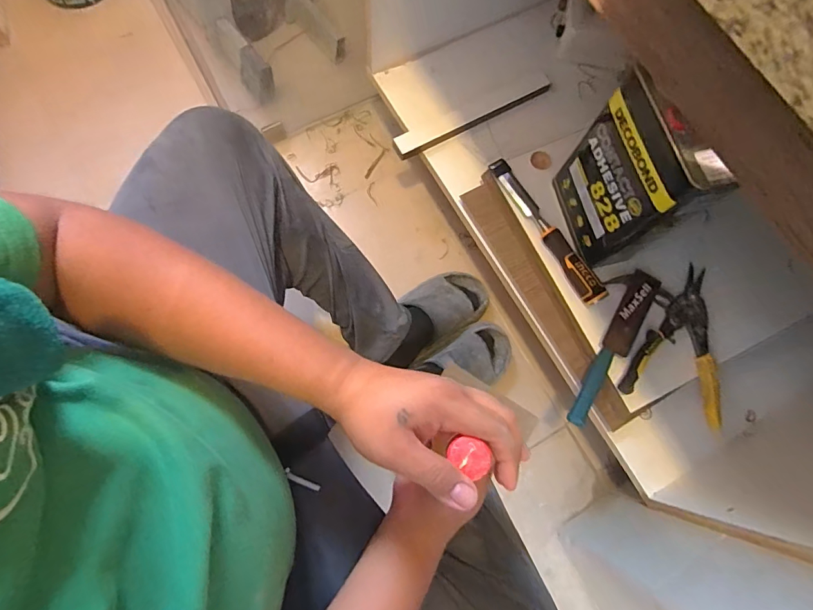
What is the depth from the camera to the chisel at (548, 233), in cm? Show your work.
Edges: (494, 162), (598, 300)
Real span across the view ~ 27.0 cm
Span in pixels = sqrt((598 - 494)**2 + (300 - 162)**2) = 173 px
Focal length ~ 430 px
Distance = focal length * real span / span in pixels = 430 * 27.0 / 173 = 67.1 cm
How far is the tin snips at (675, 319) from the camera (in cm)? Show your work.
Edges: (705, 268), (706, 419)
Real span across the view ~ 22.7 cm
Span in pixels = sqrt((706 - 705)**2 + (419 - 268)**2) = 151 px
Distance = focal length * real span / span in pixels = 430 * 22.7 / 151 = 64.6 cm
